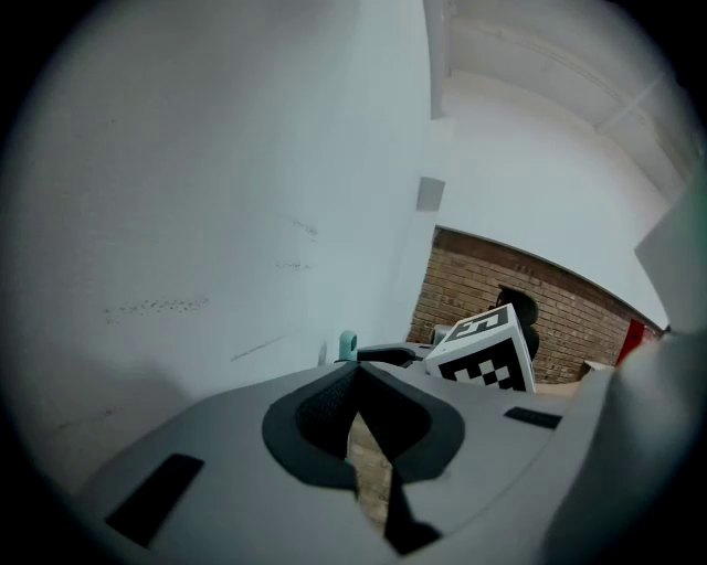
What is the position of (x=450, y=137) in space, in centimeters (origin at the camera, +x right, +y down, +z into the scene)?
(58.6, -88.8, 74.9)

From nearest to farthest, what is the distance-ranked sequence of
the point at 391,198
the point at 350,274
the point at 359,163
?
1. the point at 359,163
2. the point at 350,274
3. the point at 391,198

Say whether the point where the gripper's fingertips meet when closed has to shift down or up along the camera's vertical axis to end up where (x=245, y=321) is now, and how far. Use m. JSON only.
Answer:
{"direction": "up", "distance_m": 0.028}

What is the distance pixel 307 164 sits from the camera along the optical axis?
0.329 feet

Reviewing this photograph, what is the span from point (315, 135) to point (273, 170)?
0.157 ft

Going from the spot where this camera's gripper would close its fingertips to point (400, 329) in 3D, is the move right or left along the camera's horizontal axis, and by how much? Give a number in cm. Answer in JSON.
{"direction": "right", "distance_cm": 30.1}

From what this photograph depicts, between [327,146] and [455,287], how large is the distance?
1.284 m

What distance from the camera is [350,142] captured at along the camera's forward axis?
13.7 centimetres

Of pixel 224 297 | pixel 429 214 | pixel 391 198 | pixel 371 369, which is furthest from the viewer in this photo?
pixel 429 214

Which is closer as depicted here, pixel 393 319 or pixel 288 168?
pixel 288 168

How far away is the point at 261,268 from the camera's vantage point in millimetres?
94

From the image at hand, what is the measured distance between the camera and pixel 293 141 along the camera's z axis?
0.081m

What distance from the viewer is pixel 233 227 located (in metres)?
0.069

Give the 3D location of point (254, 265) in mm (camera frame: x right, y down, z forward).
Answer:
(-58, -9, 88)

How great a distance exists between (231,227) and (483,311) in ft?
4.780

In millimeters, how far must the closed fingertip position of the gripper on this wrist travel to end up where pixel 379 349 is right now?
102

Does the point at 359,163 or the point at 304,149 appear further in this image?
the point at 359,163

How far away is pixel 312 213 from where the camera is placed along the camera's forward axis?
12.3cm

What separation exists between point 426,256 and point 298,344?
102.1 cm

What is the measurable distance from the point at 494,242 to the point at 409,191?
0.840 m

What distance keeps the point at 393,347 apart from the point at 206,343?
0.194m

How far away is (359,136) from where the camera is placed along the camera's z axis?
14.6cm

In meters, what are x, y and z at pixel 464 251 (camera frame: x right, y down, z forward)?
(0.799, -0.222, 1.079)

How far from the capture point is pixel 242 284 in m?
0.083

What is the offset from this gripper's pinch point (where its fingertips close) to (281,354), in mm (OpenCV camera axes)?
(-73, 11, 23)

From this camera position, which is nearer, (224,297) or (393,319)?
(224,297)

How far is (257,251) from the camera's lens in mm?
88
